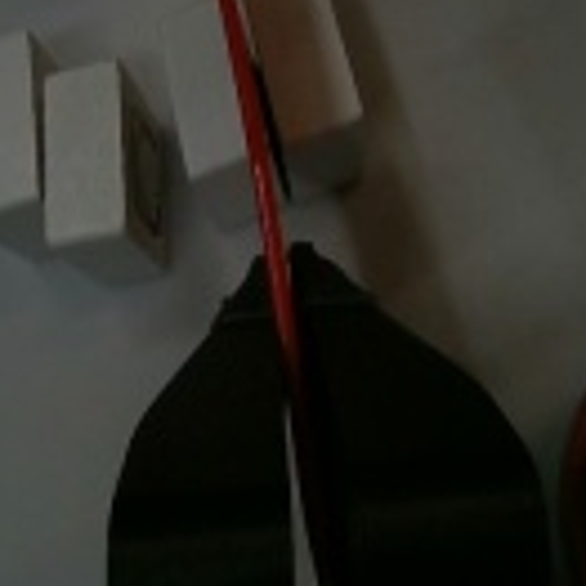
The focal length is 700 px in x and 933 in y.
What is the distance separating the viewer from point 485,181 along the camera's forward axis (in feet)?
0.628

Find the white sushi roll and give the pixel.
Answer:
(105, 149)

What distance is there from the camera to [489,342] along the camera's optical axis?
7.34 inches

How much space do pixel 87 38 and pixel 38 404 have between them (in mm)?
83

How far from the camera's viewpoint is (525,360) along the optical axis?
185 millimetres

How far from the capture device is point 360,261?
192mm

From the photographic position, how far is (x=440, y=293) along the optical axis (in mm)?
189

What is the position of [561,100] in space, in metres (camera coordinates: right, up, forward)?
(0.074, 0.040, 0.192)

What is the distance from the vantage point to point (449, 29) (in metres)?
0.198

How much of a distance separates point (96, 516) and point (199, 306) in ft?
0.165

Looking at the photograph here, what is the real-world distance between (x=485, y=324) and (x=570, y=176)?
38mm

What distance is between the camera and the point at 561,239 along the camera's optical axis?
0.615ft

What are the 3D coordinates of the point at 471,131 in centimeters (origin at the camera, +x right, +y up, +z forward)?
(5.0, 3.4, 19.4)

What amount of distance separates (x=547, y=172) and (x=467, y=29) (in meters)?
0.038

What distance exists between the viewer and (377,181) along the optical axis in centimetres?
19.4
